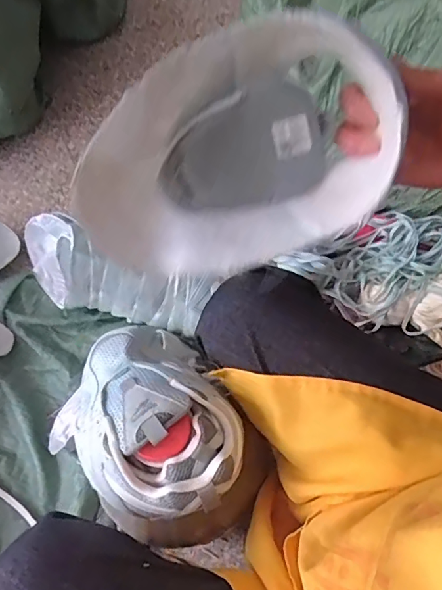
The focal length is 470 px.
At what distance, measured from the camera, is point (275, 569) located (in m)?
0.397

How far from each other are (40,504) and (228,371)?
1.680ft

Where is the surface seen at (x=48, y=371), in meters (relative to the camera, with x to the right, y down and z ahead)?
(-0.311, 0.141, 0.861)

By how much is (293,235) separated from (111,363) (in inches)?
9.97

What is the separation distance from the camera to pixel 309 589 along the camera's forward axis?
340 millimetres

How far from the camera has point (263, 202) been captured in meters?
0.392

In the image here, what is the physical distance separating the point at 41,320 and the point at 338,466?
66.9 cm

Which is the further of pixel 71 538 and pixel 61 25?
pixel 61 25

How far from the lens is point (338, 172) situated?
0.376 meters

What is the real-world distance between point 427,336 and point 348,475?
46.2 cm

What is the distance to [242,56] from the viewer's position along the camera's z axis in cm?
32.4

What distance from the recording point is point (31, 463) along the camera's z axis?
792 mm

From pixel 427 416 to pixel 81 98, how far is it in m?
1.120

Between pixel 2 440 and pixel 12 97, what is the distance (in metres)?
0.723

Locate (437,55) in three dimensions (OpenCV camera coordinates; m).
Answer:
(0.344, -0.379, 0.761)

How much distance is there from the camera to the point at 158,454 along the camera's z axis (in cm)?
40.7

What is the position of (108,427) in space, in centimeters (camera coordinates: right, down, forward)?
(-10.1, 11.9, 41.8)

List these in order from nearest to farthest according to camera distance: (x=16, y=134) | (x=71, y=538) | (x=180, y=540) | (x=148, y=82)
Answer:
(x=148, y=82)
(x=71, y=538)
(x=180, y=540)
(x=16, y=134)

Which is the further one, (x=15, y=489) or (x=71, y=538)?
(x=15, y=489)

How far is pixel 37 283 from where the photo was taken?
3.045ft

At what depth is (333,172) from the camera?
38.0cm

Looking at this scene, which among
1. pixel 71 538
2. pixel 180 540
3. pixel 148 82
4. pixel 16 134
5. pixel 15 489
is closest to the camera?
pixel 148 82

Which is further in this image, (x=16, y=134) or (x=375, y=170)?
(x=16, y=134)
